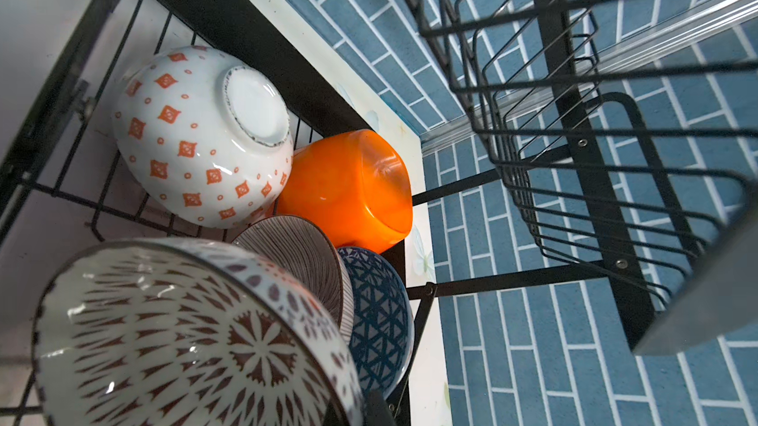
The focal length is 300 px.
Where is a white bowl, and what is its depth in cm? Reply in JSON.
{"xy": [201, 119], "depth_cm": 16.7}
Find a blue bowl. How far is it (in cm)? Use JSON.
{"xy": [383, 327], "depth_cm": 20.0}
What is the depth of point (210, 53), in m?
0.183
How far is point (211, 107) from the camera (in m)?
0.169
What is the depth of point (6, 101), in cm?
15.9
